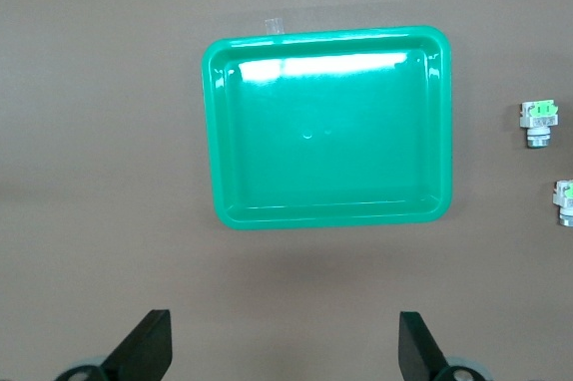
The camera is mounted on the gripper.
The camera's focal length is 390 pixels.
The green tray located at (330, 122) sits 55.1 cm from the camera.
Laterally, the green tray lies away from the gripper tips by 3.8 cm right.
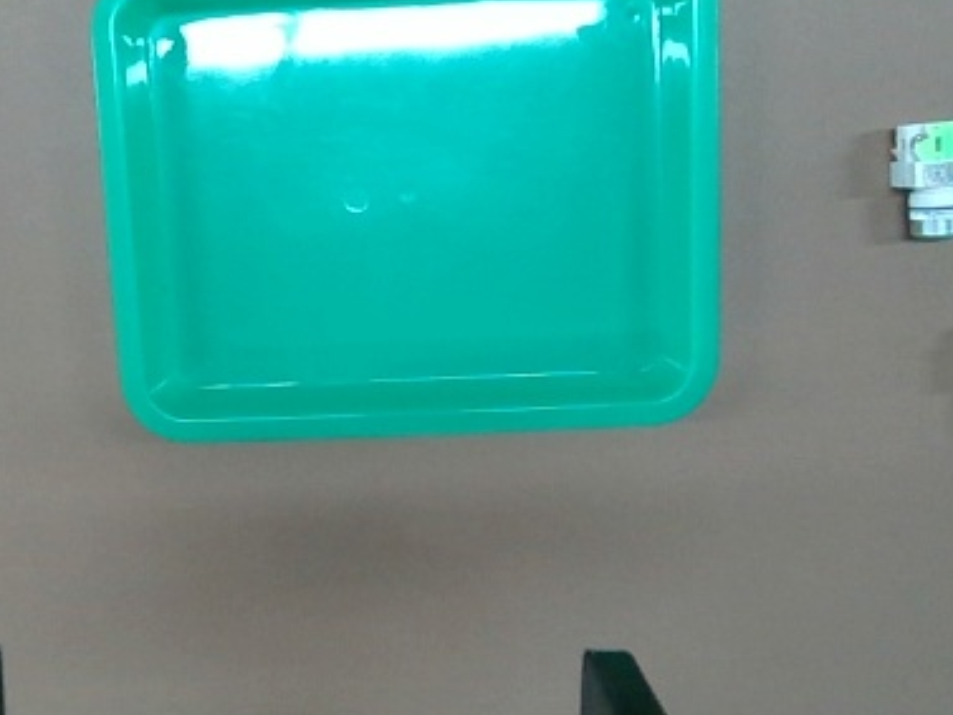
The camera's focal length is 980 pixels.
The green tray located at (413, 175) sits 55.5 cm from the camera.
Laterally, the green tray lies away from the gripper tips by 4.2 cm right.
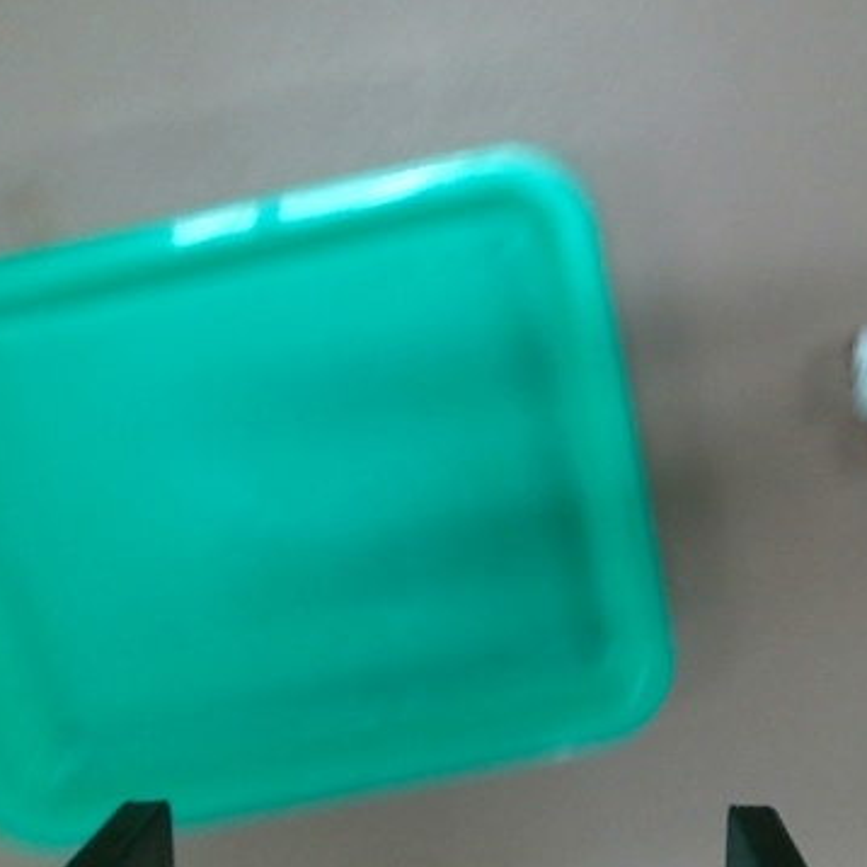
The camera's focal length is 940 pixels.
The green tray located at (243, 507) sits 43.2 cm from the camera.
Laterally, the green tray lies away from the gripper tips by 11.3 cm left.
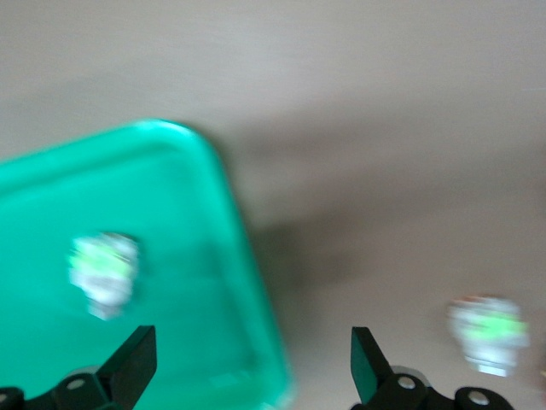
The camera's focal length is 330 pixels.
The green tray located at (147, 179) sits 25.8 cm from the camera.
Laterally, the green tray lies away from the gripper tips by 9.0 cm left.
